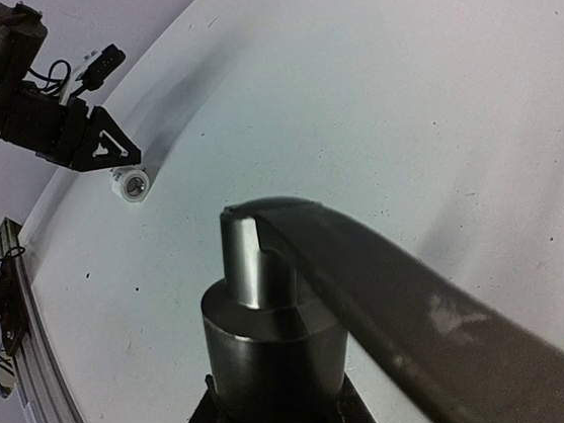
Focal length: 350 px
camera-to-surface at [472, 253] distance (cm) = 19.7
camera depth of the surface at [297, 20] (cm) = 39.6
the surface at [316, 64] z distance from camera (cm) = 33.9
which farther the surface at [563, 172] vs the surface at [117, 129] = surface at [117, 129]
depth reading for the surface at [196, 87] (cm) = 42.7
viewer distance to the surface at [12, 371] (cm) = 35.8
